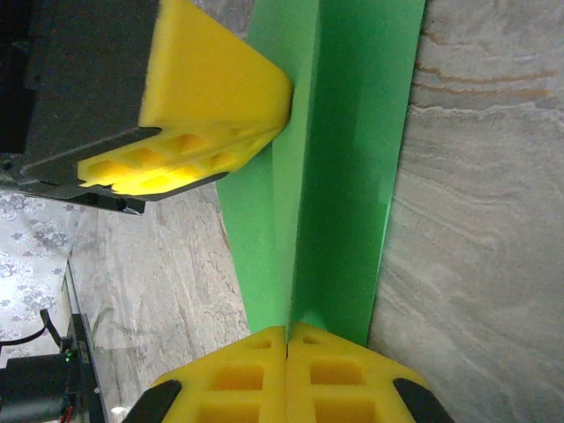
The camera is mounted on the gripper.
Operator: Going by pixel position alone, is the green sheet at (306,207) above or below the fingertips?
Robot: above
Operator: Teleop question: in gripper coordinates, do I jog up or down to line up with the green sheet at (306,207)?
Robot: up
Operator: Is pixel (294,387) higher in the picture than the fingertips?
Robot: no
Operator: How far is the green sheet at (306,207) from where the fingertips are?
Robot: 3.7 centimeters
